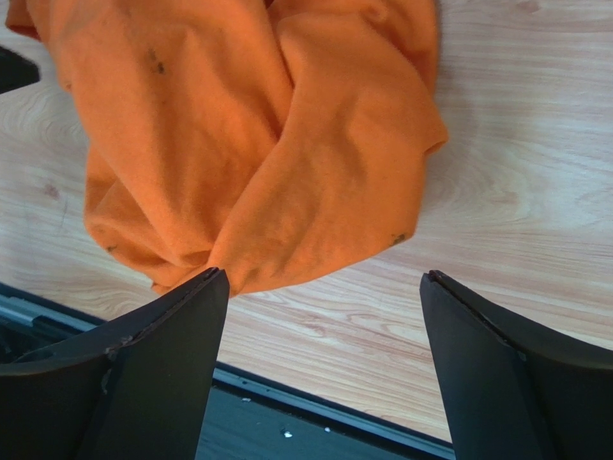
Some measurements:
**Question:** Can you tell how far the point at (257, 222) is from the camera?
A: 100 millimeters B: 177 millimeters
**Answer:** B

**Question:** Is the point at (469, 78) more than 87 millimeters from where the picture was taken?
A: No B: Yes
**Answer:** B

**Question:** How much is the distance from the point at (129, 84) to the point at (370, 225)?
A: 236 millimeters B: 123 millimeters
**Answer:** B

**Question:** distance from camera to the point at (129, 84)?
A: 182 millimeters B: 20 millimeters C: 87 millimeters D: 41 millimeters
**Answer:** A

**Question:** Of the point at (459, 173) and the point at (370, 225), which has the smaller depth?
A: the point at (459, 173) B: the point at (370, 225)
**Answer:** B

